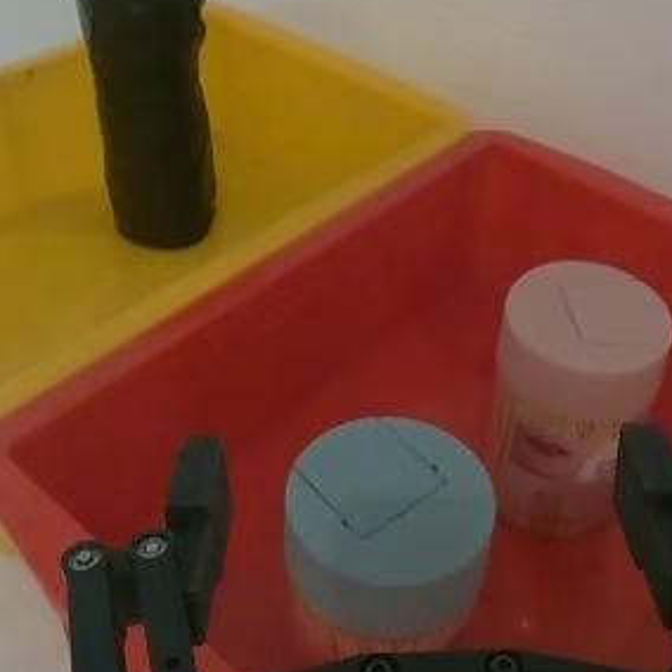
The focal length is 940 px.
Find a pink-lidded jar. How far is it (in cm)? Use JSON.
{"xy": [585, 332], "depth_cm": 26.4}
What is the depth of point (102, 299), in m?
0.39
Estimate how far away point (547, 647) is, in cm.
27.3
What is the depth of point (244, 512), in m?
0.31
